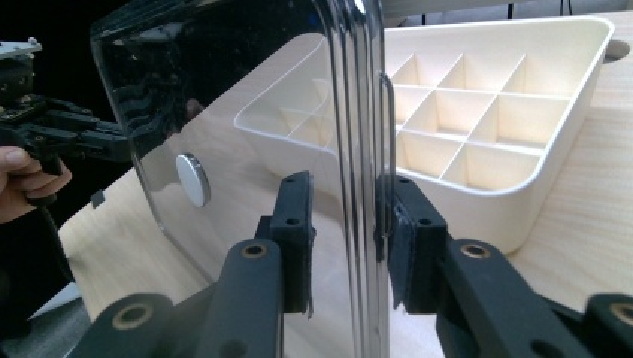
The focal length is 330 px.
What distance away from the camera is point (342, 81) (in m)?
0.072

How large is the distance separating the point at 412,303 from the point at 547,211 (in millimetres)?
210

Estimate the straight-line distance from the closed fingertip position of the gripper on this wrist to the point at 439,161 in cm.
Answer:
18.9

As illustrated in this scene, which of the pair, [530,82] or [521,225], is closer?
[521,225]

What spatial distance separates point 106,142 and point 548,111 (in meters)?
0.374

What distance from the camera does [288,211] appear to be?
80 millimetres

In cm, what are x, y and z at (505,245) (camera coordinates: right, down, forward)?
(12.3, 4.3, 20.9)

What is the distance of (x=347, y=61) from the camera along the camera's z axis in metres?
0.071

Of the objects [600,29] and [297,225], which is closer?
[297,225]

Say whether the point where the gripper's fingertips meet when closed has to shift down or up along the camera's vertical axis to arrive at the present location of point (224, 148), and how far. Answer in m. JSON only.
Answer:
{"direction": "up", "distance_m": 0.025}

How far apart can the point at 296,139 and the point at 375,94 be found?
44 millimetres

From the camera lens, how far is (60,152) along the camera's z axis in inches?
11.45

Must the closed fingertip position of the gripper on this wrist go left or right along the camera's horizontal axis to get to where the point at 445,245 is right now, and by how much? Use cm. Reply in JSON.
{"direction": "right", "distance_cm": 2.1}

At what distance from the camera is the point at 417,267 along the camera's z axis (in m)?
0.077

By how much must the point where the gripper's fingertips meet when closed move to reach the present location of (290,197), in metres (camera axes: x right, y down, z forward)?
(-0.016, -0.003, -0.025)

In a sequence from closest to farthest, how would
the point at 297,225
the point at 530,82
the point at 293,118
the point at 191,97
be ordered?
the point at 297,225 → the point at 293,118 → the point at 191,97 → the point at 530,82

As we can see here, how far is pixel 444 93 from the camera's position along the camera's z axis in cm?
29.9

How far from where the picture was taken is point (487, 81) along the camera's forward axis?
32.9 cm

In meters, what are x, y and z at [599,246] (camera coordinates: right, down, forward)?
(0.181, 0.043, 0.204)

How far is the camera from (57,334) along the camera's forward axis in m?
1.289

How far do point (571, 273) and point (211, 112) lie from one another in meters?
0.237

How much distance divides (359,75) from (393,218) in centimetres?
3.7

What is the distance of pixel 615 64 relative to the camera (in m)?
0.310

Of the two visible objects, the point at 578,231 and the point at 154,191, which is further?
the point at 154,191

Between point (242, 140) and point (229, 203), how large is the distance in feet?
0.157

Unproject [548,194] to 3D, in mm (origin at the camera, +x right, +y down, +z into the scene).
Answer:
(175, 11, 241)

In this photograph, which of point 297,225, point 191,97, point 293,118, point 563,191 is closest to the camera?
point 297,225
